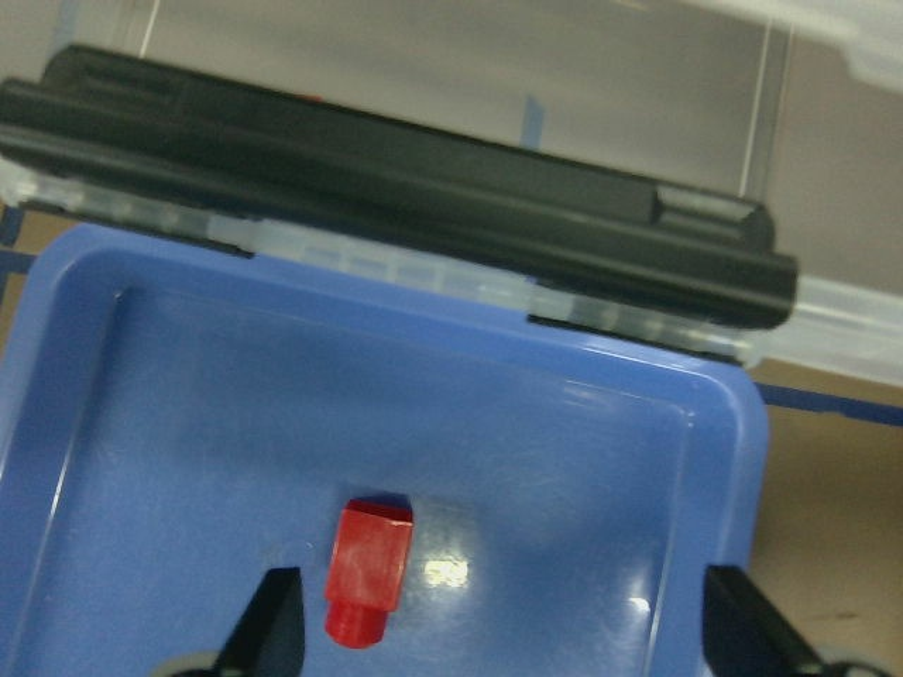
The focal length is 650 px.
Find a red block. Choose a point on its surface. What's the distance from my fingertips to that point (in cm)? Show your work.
Where the fingertips would meet: at (505, 575), depth ≈ 16.0 cm
Red block: at (374, 535), depth ≈ 27.8 cm
Ahead = object depth - fingertip depth = 27.8 - 16.0 = 11.8 cm
Right of the fingertips ≈ -4.7 cm
Down from the fingertips ≈ 2.6 cm
Straight-line distance = sqrt(ahead^2 + right^2 + down^2) = sqrt(11.8^2 + (-4.7)^2 + 2.6^2) = 13.0 cm
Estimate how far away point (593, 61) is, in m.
0.337
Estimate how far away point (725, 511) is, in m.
0.293
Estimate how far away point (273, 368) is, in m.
0.306
